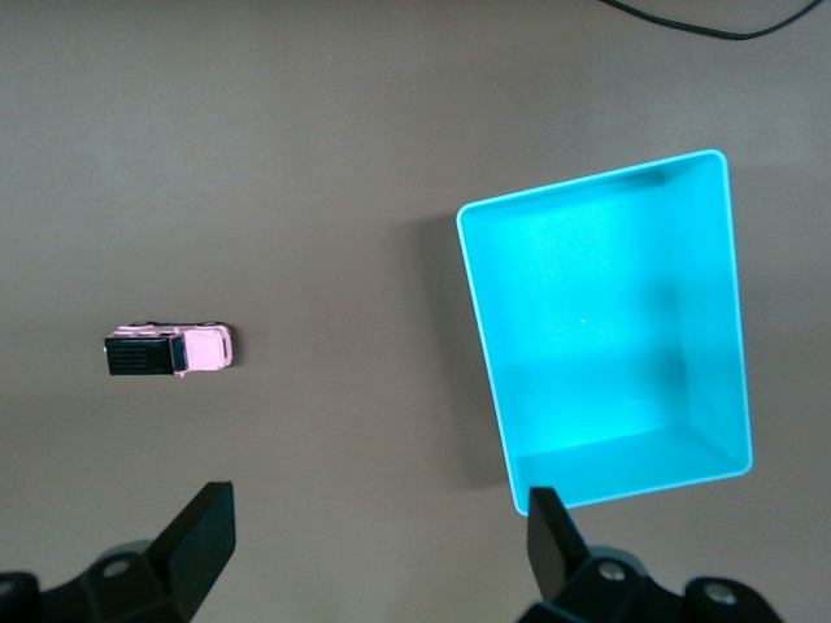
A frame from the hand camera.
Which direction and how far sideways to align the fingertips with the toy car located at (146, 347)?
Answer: I'd say 27 cm left.
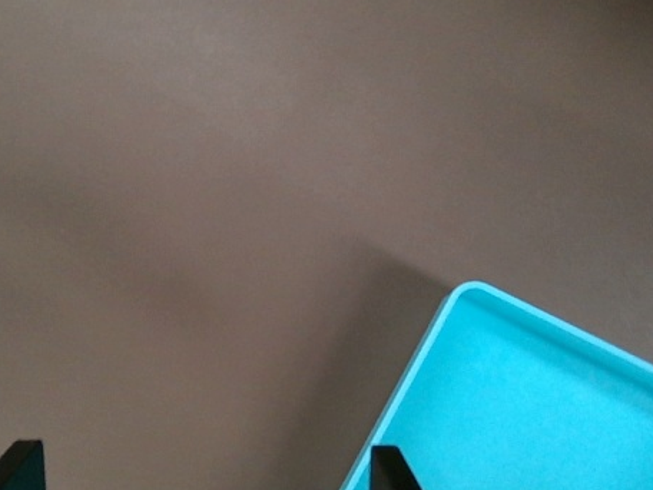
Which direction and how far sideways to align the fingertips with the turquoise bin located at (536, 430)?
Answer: I'd say 22 cm right.
